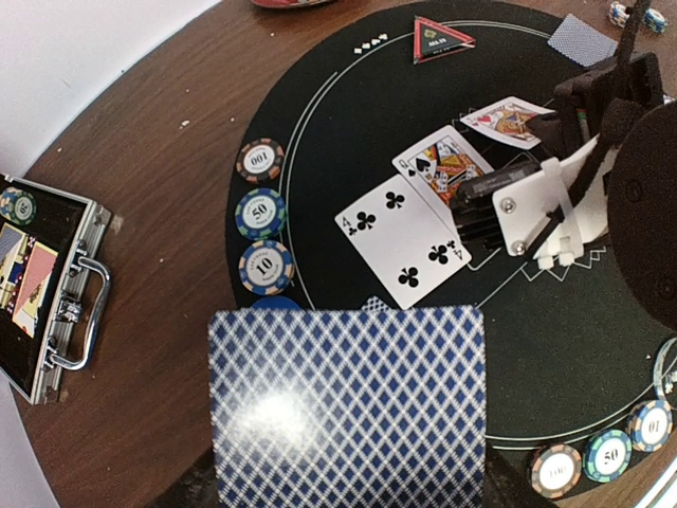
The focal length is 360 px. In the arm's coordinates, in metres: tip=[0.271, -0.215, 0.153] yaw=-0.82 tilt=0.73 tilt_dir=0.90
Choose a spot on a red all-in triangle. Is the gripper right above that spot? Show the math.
Red all-in triangle: at (436, 41)
Spot straight below the gripper: (351, 448)
Error right in the picture ≈ 0.066 m
Error up in the picture ≈ 0.313 m
Picture right, in the arm's axes = (cos(yaw), sin(yaw)) = (cos(-0.82), sin(-0.82)) = (0.682, -0.731)
Picture up, in the arm's axes = (-sin(yaw), cos(yaw)) = (0.731, 0.682)
Move = error right * picture right + error up * picture up = 0.066 * (0.682, -0.731) + 0.313 * (0.731, 0.682) = (0.274, 0.165) m
New position = tip + move = (0.271, -0.215) + (0.274, 0.165) = (0.545, -0.050) m
Length of the move = sqrt(0.274^2 + 0.165^2) = 0.320 m
Lined up (within 0.02 m)? 0.320 >= 0.02, so no
